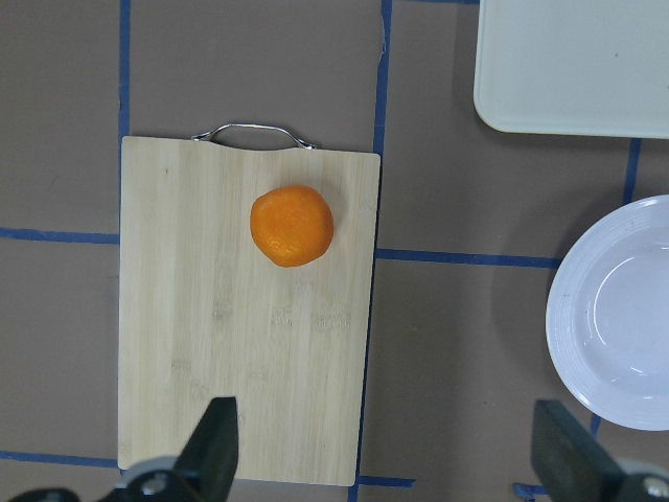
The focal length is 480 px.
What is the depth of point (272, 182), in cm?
45.7
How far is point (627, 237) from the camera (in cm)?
44.3
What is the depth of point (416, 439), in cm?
49.8
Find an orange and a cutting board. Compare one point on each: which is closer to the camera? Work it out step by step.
Orange: pixel (292, 225), depth ≈ 40.8 cm
Cutting board: pixel (200, 355), depth ≈ 47.7 cm
Compare the depths: 40.8 < 47.7
Closer: orange
